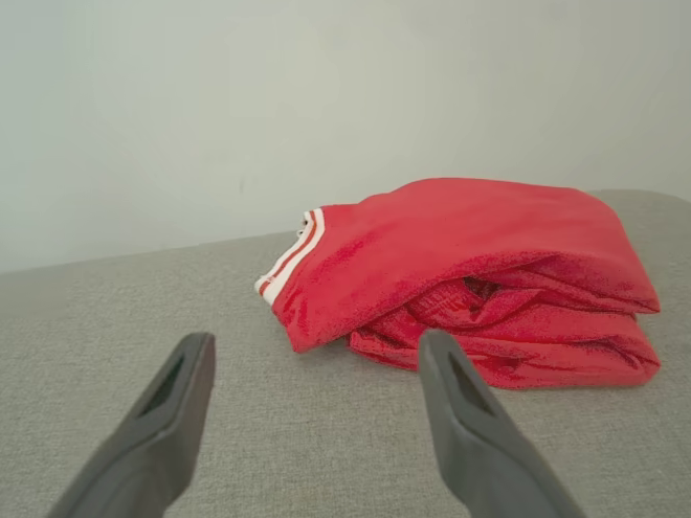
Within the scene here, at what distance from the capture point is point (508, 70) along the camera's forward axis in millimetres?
553

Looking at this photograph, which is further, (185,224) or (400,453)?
(185,224)

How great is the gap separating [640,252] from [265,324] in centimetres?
27.0

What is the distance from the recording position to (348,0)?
51.7 centimetres

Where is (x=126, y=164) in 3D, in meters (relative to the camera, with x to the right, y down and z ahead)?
(-0.251, -0.106, 0.588)

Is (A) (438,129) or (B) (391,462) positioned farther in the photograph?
(A) (438,129)

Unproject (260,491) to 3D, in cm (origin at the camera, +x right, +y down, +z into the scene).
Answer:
(-4.0, 10.7, 23.0)

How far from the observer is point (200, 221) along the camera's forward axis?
625 mm

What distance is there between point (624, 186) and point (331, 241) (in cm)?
45.8

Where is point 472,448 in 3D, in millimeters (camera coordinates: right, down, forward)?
(19, 29, 77)

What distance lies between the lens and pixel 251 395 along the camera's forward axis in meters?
0.277

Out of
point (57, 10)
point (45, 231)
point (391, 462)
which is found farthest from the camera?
point (45, 231)

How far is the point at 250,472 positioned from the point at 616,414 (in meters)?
0.179

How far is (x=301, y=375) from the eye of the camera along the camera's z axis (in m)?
0.286

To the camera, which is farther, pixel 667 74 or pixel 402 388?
pixel 667 74

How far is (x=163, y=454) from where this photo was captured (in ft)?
0.268

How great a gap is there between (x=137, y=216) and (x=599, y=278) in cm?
51.9

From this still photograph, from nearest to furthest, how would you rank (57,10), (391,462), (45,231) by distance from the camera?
(391,462) < (57,10) < (45,231)

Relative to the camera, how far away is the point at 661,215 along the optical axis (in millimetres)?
435

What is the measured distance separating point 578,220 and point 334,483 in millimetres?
204

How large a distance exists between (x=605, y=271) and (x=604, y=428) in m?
0.080

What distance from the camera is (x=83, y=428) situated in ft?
0.884

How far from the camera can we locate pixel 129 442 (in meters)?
0.079
